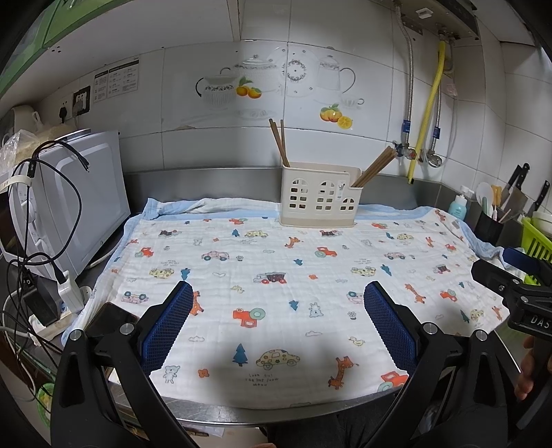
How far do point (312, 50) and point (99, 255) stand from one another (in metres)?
0.72

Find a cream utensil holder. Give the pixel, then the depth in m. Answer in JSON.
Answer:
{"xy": [319, 195], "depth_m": 0.469}

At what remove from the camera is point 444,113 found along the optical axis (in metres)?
0.52

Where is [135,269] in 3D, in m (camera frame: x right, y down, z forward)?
(-0.266, 0.086, 0.323)

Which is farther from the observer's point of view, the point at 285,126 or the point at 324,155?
the point at 324,155

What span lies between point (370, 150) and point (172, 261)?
603 mm

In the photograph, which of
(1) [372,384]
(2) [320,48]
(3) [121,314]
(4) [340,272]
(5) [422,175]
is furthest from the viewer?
(5) [422,175]

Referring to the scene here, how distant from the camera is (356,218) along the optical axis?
1.859ft

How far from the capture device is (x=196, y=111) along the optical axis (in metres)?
0.46

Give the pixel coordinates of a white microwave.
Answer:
(69, 193)

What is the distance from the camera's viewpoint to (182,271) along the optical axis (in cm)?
33.7

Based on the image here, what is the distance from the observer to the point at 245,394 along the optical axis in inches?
6.77

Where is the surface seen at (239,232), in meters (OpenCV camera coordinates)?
(-0.087, 0.021, 0.466)

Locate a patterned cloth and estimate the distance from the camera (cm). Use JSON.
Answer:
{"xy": [276, 276], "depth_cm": 35.2}

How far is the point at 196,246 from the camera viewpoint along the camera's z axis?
1.334 ft

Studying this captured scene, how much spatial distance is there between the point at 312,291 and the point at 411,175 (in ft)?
1.85

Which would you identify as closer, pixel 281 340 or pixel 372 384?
pixel 372 384

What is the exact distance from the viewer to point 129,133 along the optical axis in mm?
450

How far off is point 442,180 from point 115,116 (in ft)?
3.79

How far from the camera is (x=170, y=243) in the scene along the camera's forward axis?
0.41m
